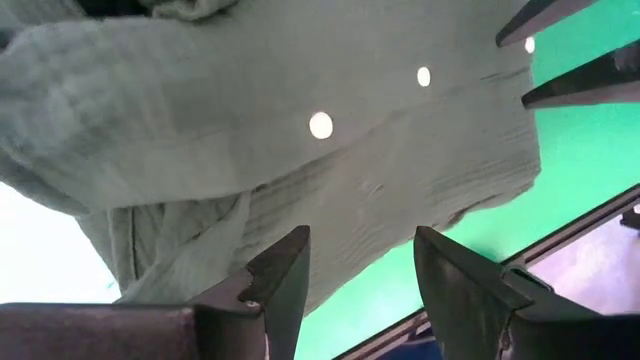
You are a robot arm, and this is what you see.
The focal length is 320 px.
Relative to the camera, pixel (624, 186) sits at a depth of 13.3 in.
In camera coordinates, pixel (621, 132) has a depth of 12.6 in.
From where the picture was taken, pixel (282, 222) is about 6.3 in away.
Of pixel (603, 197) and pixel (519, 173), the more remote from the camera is pixel (603, 197).
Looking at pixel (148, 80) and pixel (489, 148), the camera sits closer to pixel (148, 80).
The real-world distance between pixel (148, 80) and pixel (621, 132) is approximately 16.4 in.
